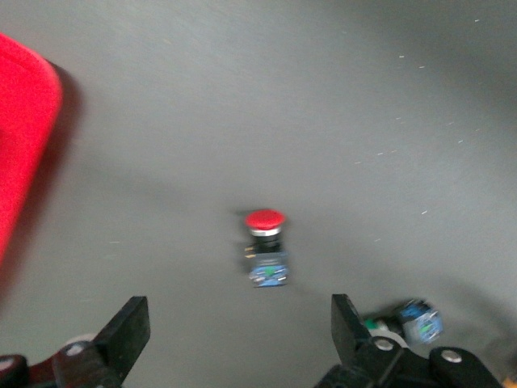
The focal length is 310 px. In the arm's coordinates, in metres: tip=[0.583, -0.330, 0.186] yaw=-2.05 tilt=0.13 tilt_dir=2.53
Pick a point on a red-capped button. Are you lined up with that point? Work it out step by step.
Red-capped button: pixel (268, 218)
Spot straight below the gripper: (253, 224)
Gap right in the picture ≈ 0.016 m
Gap up in the picture ≈ 0.005 m
Picture right, in the arm's axes = (cos(yaw), sin(yaw)) = (cos(-2.05), sin(-2.05)) = (-0.461, -0.887)
Picture up, in the arm's axes = (-sin(yaw), cos(yaw)) = (0.887, -0.461)
Move = gap right * picture right + gap up * picture up = 0.016 * (-0.461, -0.887) + 0.005 * (0.887, -0.461) = (-0.003, -0.016) m
Goal = tip + move = (0.583, -0.330) + (-0.003, -0.016) = (0.580, -0.346) m
Distance to move = sqrt((-0.003)^2 + (-0.016)^2) = 0.016 m
Lined up (within 0.02 m)? 0.016 < 0.02, so yes
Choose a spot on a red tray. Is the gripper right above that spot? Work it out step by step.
Red tray: pixel (29, 81)
Spot straight below the gripper: (253, 224)
Gap right in the picture ≈ -0.223 m
Gap up in the picture ≈ 0.148 m
Picture right, in the arm's axes = (cos(yaw), sin(yaw)) = (cos(-2.05), sin(-2.05)) = (-0.461, -0.887)
Picture up, in the arm's axes = (-sin(yaw), cos(yaw)) = (0.887, -0.461)
Move = gap right * picture right + gap up * picture up = -0.223 * (-0.461, -0.887) + 0.148 * (0.887, -0.461) = (0.234, 0.130) m
Goal = tip + move = (0.583, -0.330) + (0.234, 0.130) = (0.817, -0.200) m
Distance to move = sqrt(0.234^2 + 0.130^2) = 0.268 m
Lined up (within 0.02 m)? 0.268 >= 0.02, so no
